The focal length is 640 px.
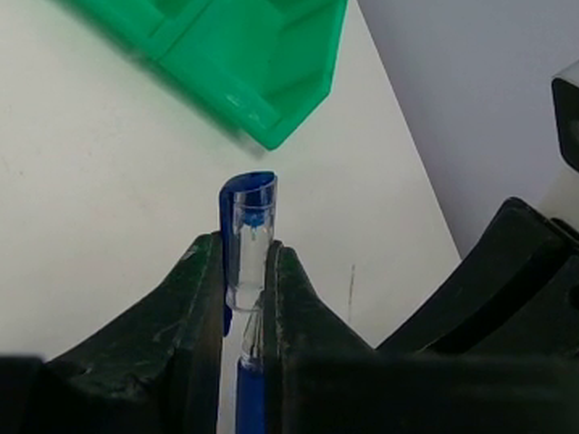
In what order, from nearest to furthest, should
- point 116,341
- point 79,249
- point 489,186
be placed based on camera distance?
point 116,341
point 79,249
point 489,186

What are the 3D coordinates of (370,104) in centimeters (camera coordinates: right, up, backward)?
(9.0, 12.6, -70.5)

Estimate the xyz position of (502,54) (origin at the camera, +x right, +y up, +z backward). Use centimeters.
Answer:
(24.0, 18.4, -71.3)

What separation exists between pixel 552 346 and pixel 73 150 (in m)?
0.309

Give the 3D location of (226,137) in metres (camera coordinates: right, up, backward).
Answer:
(-0.051, 0.064, -0.510)

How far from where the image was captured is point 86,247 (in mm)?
386

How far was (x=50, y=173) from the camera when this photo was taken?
0.380 meters

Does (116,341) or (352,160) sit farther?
(352,160)

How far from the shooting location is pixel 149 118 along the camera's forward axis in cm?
45.2

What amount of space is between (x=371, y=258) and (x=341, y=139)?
0.404 feet

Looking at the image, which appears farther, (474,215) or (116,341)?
(474,215)

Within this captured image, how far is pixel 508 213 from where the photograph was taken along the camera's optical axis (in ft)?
0.704

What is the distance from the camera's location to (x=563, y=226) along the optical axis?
0.216 metres

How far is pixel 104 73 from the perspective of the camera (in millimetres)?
432

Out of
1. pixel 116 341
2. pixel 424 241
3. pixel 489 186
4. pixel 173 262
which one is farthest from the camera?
pixel 489 186

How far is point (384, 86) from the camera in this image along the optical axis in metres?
0.741

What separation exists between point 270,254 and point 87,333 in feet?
0.888

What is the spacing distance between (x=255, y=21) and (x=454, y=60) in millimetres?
284

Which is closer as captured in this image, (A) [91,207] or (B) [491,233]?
(B) [491,233]

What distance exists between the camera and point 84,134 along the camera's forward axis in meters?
0.406

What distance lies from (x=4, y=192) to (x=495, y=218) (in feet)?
0.888

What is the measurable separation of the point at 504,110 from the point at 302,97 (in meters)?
0.328

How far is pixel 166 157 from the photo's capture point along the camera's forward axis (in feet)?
1.494
